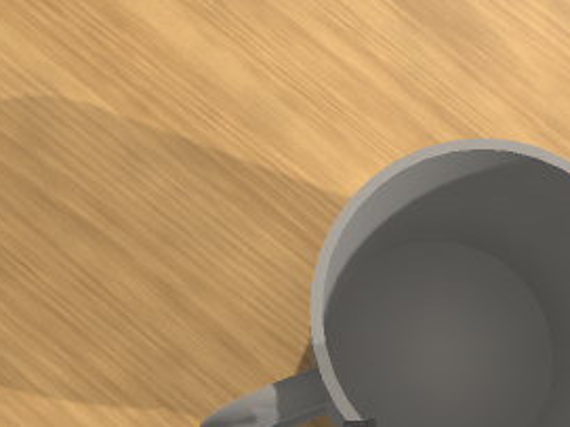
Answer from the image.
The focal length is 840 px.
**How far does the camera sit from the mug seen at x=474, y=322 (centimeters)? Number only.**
29.6

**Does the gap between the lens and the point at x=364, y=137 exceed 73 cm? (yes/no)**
No

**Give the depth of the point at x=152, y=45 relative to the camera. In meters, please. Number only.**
0.336

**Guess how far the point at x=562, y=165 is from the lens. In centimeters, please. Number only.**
21.2

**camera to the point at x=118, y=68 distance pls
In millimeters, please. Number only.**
333

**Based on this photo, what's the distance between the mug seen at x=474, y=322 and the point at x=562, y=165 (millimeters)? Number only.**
100

